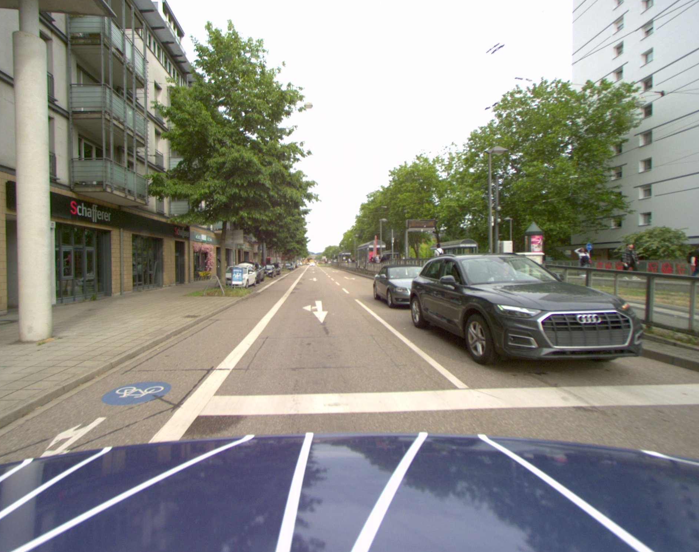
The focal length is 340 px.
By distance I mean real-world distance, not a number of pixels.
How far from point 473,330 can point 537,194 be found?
3780 cm

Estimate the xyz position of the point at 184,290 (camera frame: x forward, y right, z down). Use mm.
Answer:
(18682, -9782, 833)

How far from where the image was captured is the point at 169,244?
1966 cm

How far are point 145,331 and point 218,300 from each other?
6.68 metres

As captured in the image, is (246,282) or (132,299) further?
(246,282)

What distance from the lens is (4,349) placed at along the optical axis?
5826 mm

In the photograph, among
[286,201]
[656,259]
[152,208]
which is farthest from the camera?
[656,259]

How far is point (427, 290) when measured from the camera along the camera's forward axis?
7.32 metres

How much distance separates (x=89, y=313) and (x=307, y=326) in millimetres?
7553

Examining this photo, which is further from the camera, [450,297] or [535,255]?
[535,255]

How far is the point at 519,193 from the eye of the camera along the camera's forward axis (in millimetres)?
39754

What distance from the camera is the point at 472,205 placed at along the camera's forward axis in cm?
4182

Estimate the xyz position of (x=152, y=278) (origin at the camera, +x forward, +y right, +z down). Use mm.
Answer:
(18940, -11960, 177)

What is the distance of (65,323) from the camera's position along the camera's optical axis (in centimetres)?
847

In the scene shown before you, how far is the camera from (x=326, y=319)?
10754 millimetres

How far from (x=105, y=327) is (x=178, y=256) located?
15291mm

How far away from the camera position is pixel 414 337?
7811 millimetres

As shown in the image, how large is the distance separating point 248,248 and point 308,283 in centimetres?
2245

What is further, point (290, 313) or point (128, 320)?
point (290, 313)

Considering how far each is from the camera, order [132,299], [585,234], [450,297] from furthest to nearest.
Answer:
[585,234] > [132,299] > [450,297]

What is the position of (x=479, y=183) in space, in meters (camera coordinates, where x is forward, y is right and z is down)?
(43.81, 15.77, -11.60)

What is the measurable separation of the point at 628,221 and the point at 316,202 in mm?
39508

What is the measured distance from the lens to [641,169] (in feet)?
128
